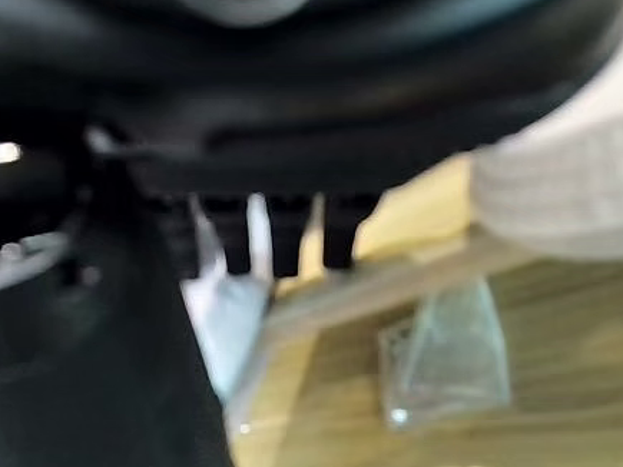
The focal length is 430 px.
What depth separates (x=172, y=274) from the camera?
7.0cm

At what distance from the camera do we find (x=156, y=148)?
0.058 metres

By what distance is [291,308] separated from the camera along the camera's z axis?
0.591 ft

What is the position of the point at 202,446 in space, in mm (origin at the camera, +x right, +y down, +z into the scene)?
(-20, 38, 73)

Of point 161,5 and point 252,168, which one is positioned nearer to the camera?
point 161,5

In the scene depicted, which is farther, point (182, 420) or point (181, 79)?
point (182, 420)

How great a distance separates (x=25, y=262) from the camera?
49 millimetres

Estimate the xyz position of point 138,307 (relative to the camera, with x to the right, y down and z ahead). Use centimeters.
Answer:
(-2.6, 1.1, 6.2)

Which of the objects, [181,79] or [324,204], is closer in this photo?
[181,79]

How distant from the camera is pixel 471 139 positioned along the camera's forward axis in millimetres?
62

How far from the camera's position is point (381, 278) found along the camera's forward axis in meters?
0.159

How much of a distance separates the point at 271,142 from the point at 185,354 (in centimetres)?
3.9

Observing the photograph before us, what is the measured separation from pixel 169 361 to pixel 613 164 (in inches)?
4.83

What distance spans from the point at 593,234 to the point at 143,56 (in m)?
0.126

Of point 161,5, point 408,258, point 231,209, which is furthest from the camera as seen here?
point 408,258

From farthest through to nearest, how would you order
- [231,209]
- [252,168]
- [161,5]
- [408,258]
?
1. [408,258]
2. [231,209]
3. [252,168]
4. [161,5]

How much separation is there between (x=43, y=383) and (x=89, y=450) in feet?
0.046

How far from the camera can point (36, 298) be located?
0.050 meters

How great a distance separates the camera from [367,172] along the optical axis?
67 millimetres

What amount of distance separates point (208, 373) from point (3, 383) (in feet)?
0.111

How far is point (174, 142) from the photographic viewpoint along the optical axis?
0.057m

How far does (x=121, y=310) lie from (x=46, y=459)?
0.96 inches

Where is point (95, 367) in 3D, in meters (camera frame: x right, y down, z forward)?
(-0.030, 0.019, 0.057)
